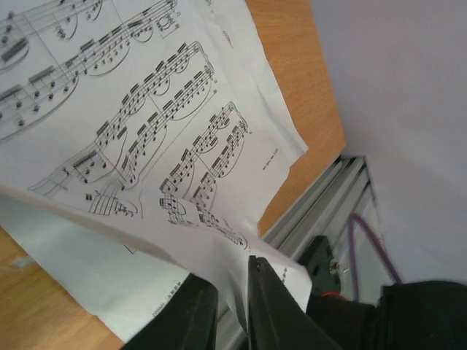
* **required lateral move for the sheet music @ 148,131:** left
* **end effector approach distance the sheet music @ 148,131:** 7cm
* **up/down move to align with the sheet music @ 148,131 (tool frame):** 3cm up
